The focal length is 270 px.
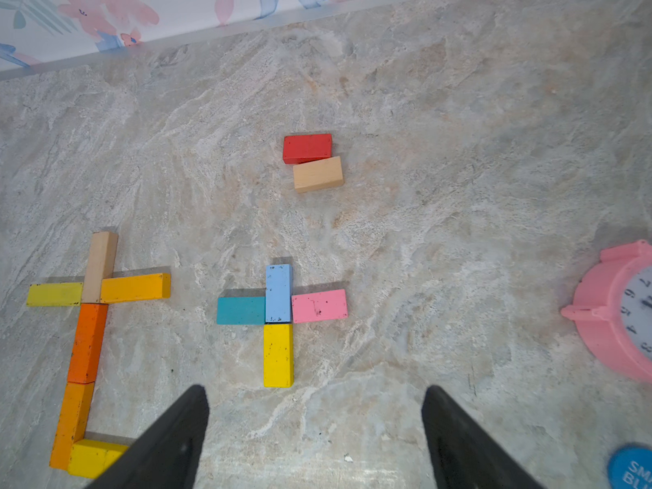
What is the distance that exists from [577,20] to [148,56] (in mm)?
592

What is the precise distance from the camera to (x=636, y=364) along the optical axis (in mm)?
232

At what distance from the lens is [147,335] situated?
0.336 metres

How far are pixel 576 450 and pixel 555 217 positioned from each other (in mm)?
205

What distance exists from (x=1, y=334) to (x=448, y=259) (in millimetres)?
605

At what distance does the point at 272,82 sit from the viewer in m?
0.385

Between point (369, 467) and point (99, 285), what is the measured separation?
1.238ft

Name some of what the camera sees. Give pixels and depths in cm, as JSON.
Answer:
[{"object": "table", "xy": [410, 211], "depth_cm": 32.0}, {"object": "red block", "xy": [306, 148], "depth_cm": 34.1}]

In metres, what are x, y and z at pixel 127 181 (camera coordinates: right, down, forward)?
(-0.288, -0.085, 0.387)

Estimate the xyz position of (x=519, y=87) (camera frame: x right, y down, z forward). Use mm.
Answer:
(228, -173, 330)

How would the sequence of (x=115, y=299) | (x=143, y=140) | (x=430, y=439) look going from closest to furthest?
(x=430, y=439) < (x=115, y=299) < (x=143, y=140)

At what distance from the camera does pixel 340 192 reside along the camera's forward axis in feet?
1.107

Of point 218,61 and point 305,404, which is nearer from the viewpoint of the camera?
point 305,404

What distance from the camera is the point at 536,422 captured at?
262mm

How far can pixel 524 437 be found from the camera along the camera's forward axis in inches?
10.29

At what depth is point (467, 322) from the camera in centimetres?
28.8

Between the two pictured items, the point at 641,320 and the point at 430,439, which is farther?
the point at 641,320

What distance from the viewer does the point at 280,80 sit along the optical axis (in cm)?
38.3
